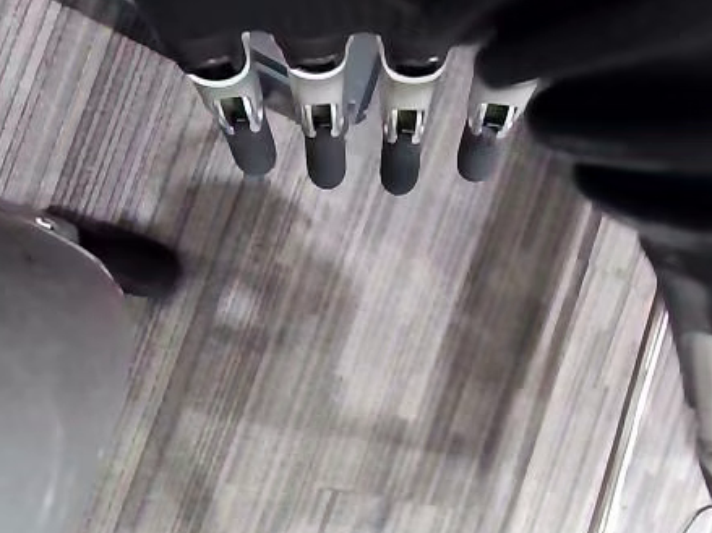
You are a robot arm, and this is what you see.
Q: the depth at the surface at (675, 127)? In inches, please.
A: 2.4 in
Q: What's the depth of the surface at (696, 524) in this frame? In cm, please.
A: 101.2 cm
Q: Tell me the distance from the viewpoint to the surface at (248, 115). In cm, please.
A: 14.4 cm
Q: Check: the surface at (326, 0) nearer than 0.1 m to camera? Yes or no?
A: yes
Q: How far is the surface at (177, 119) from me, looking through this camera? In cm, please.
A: 58.9 cm
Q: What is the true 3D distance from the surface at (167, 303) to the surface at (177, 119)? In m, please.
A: 0.214 m
